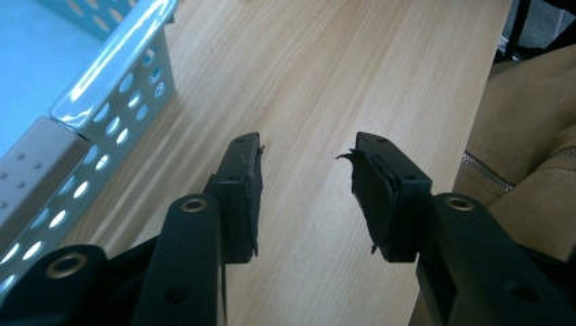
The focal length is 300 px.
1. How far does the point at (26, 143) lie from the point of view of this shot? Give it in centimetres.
7.8 cm
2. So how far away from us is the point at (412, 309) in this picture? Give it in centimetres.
17.1 cm
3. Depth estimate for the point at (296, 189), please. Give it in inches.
6.9 in
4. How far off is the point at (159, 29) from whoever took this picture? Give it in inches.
3.7 in
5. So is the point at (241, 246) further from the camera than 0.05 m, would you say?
Yes
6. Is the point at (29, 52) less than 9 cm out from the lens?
No
